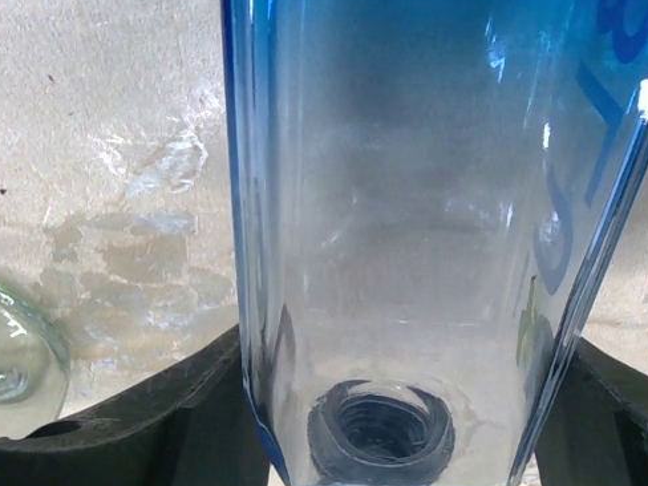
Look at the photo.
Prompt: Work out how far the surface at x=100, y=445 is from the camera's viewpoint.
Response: Maybe 0.070 meters.

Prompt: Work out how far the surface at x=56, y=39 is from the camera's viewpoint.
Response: Maybe 0.157 meters.

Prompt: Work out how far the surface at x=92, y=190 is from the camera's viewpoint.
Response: Maybe 0.186 meters.

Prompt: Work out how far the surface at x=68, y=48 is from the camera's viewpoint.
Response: Maybe 0.159 meters.

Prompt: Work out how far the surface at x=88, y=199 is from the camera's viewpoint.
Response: Maybe 0.188 meters.

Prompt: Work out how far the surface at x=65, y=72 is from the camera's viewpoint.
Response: Maybe 0.162 meters.

